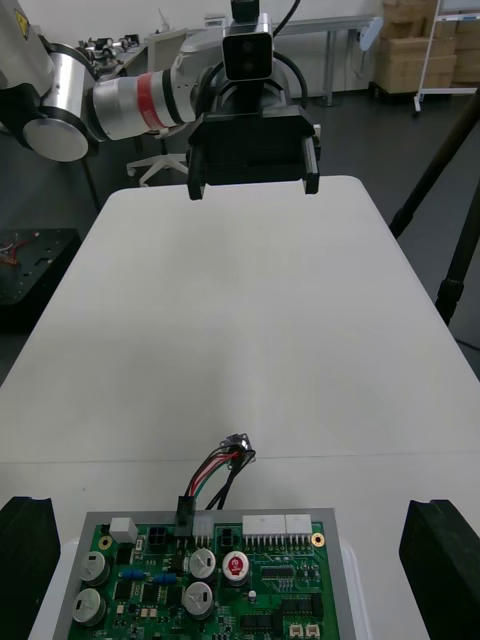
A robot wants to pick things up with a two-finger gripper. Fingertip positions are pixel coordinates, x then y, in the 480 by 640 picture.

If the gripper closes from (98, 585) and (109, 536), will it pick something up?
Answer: No

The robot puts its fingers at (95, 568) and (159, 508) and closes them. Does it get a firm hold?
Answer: Yes

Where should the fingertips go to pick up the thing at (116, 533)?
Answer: [[122, 558], [130, 511]]

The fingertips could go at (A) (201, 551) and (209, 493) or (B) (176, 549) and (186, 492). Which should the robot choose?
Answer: B

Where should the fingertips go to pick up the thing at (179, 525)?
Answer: [[148, 514], [243, 528]]

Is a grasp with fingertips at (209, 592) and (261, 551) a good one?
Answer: No

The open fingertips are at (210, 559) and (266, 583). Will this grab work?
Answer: No

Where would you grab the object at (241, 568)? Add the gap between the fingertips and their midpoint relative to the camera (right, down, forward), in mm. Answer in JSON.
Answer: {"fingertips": [[227, 538], [246, 607]], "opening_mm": 43, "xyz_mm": [1, 172, 268]}

